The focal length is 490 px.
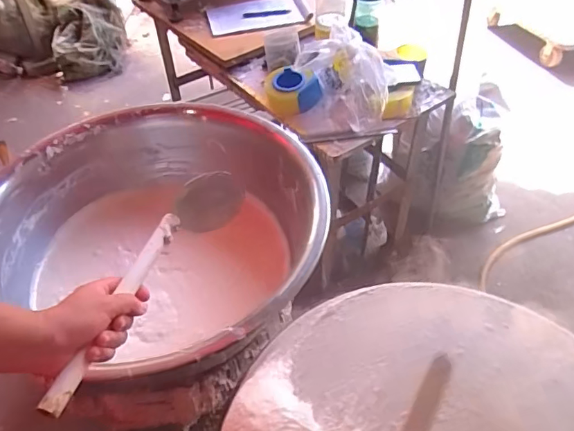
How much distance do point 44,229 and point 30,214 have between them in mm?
43

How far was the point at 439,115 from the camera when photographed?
4.577ft

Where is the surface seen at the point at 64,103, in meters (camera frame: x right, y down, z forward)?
(-1.148, -0.576, 2.468)

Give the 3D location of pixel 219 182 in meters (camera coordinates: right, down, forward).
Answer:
(-0.086, -0.042, 0.613)

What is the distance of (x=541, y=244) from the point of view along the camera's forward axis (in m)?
1.766

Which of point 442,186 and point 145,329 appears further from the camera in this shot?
point 442,186

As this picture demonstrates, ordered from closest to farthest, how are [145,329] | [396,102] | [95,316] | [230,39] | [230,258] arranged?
[95,316] → [145,329] → [230,258] → [396,102] → [230,39]

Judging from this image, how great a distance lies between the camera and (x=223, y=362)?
0.737 meters

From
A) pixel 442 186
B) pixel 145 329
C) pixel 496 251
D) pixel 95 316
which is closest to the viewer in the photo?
pixel 95 316

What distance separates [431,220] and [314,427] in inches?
53.12

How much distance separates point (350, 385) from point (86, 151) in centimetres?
70.8

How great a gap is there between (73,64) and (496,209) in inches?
84.09

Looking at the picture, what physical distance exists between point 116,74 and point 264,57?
1573mm

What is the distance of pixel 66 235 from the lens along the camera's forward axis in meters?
0.901

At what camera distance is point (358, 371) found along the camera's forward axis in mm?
457

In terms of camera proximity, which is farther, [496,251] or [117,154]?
[496,251]

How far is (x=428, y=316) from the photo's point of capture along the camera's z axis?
49.8cm

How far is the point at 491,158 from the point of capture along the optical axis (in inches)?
58.18

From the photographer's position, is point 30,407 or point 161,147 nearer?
point 161,147

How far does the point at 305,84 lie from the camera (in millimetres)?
1115

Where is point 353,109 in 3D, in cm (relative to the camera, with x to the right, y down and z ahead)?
(14.3, -22.9, 105.2)

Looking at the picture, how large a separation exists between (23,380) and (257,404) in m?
1.036

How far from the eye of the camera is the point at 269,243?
3.026 ft
